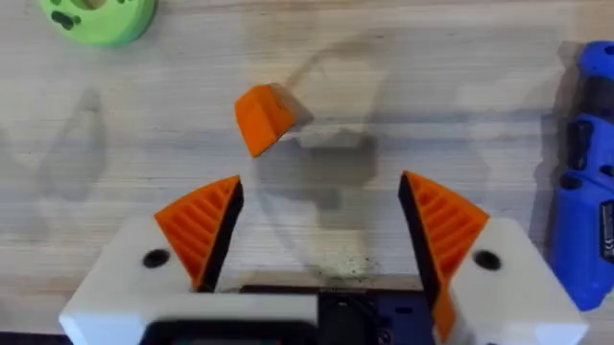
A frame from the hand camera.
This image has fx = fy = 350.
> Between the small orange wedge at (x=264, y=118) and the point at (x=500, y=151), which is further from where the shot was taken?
the point at (x=500, y=151)
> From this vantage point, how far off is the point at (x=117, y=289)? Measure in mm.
106 millimetres
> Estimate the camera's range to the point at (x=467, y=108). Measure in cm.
28.4 centimetres
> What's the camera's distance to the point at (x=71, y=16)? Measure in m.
0.270 metres
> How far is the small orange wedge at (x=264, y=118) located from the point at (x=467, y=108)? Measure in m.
0.170 metres
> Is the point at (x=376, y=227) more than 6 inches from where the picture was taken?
yes
